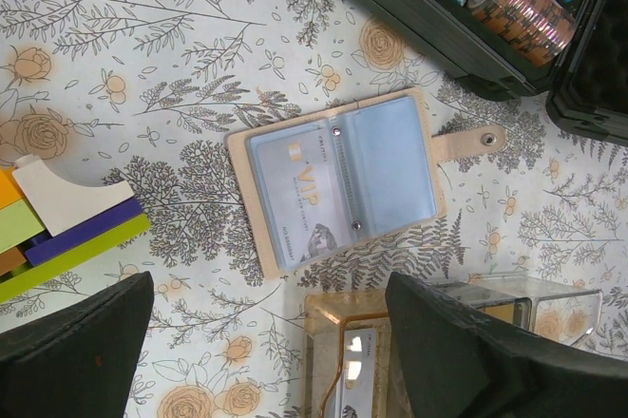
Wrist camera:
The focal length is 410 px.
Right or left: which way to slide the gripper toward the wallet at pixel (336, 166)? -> Right
